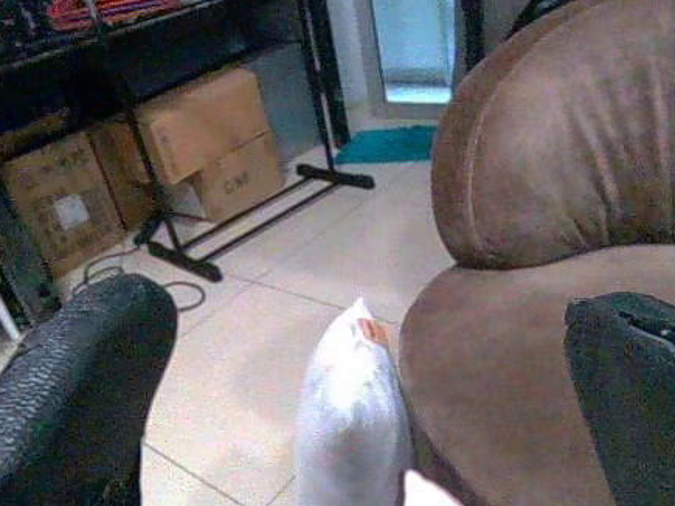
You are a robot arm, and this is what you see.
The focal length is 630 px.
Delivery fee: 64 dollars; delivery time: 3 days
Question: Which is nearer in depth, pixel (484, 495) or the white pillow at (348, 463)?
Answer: Pixel (484, 495)

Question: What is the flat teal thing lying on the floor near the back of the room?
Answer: Mat

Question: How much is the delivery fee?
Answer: 64 dollars

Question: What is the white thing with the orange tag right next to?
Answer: It is right next to the brown padded seat.

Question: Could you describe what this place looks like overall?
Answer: It's an indoor room with a pale tiled floor and a large brown padded seat on the right. On the left, a black metal rack stands near some cardboard boxes, and a bright doorway or glass panel is visible at the back. Dark objects and a white, pointed item fill the foreground.

